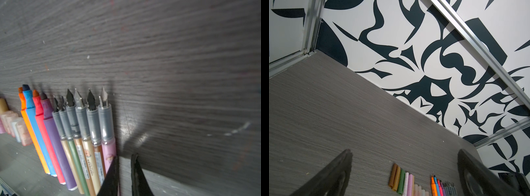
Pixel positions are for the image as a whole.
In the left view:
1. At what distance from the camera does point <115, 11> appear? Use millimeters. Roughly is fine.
Depth: 66 mm.
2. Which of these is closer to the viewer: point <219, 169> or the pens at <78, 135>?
The closer one is point <219, 169>.
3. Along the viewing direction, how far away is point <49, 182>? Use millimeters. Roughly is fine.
Around 209 mm.
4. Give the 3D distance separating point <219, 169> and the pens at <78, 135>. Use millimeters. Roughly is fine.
Straight line: 109 mm.
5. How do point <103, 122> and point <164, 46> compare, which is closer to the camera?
Point <164, 46>.
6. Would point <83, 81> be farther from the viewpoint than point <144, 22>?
Yes
